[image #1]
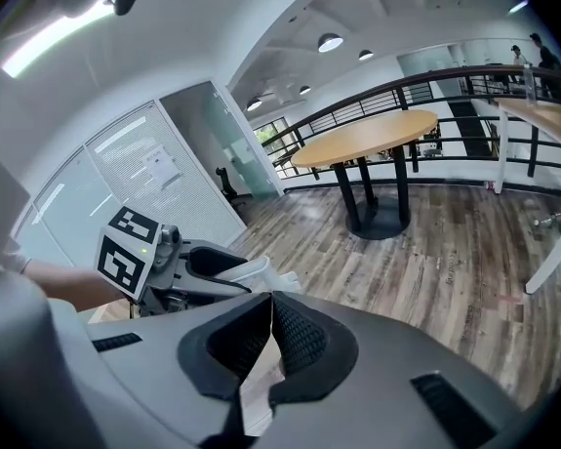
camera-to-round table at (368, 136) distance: 61 cm
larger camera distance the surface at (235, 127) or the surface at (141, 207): the surface at (235, 127)
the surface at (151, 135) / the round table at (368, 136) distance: 233 cm
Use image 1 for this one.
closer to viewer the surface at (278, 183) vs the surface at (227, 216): the surface at (227, 216)
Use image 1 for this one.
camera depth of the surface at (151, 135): 132 cm
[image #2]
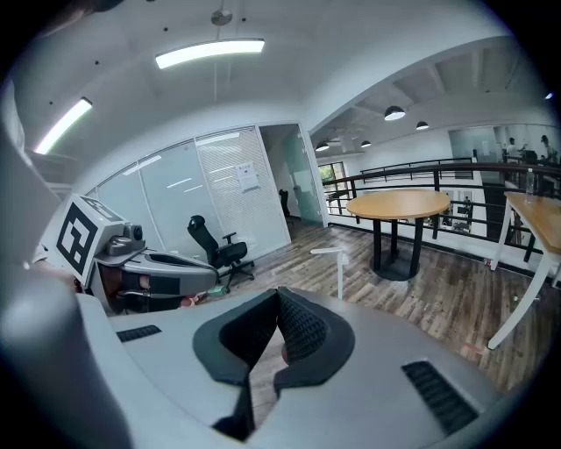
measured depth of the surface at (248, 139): 217 cm
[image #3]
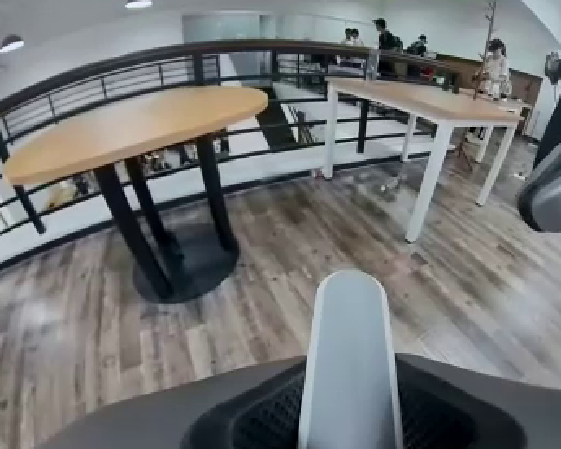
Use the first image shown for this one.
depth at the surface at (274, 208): 242 cm
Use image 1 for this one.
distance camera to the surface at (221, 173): 294 cm
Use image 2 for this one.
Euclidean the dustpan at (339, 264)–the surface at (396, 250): 143 cm
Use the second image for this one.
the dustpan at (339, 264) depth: 51 cm
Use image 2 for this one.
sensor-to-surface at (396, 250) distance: 130 cm
